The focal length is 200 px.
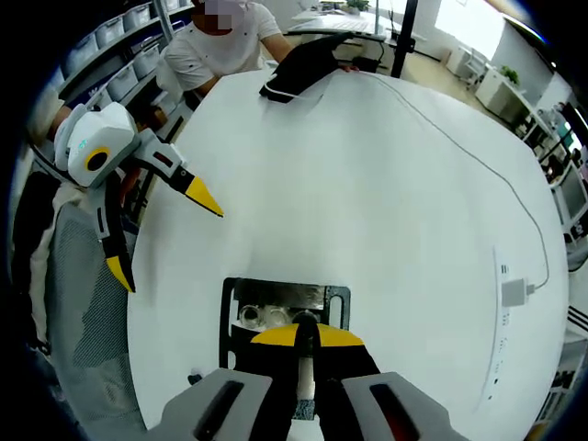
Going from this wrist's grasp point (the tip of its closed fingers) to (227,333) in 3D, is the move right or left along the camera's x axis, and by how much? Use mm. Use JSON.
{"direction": "left", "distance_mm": 88}

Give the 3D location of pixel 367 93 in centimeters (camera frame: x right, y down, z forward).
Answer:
(13.2, -29.3, 31.7)

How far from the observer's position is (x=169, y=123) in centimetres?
125.9

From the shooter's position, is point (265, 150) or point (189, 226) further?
point (265, 150)

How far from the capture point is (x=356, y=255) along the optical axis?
210 mm

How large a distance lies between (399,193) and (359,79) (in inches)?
12.84

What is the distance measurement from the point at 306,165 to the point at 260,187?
68 millimetres

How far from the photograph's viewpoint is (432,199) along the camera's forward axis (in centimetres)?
23.1

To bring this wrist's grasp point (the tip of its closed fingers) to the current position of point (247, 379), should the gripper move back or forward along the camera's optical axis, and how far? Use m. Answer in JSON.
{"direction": "back", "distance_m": 0.077}

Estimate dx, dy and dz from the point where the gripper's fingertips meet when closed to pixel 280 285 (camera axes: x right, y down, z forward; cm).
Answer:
(-2.4, -1.7, 3.5)

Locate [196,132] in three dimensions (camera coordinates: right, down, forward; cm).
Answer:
(-20.6, -19.0, 29.4)

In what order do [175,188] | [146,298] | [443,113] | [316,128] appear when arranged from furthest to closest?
[443,113] → [316,128] → [146,298] → [175,188]

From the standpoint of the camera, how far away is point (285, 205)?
0.23 meters

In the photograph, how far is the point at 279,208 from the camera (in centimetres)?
23.2

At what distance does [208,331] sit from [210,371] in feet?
0.17

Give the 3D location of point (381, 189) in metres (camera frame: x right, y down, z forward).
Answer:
(0.101, -0.056, 0.237)

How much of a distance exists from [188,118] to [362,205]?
0.74 meters

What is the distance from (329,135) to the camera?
0.888 feet

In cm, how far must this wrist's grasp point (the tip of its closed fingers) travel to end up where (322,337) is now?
3.7

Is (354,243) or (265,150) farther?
(265,150)

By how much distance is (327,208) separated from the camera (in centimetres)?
23.0

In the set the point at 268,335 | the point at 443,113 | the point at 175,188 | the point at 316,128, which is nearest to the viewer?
the point at 268,335

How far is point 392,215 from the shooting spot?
225 millimetres

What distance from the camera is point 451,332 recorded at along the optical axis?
171 mm

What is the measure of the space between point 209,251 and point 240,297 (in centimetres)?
9.2

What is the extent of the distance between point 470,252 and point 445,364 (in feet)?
0.53

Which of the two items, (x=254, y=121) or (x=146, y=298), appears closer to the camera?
(x=146, y=298)
